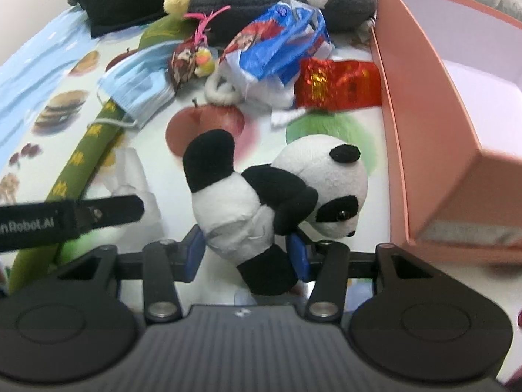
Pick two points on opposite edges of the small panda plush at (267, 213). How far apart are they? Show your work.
Real size: about 8.4 cm
Edge pixels: (192, 209), (356, 219)
Size in pixels = sqrt((356 - 192)^2 + (219 - 209)^2) = 164 px
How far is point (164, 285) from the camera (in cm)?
6.8
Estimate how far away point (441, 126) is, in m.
0.128
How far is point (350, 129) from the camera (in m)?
0.268
